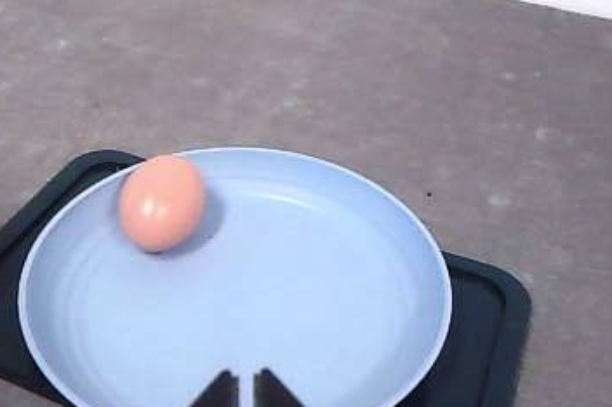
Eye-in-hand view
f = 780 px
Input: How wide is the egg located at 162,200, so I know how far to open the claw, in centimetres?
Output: 5.1 centimetres
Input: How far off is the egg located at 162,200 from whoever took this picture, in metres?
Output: 0.392 metres
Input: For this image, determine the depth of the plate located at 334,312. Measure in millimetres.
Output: 383 millimetres
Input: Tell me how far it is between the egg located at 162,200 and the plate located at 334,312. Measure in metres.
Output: 0.101 metres
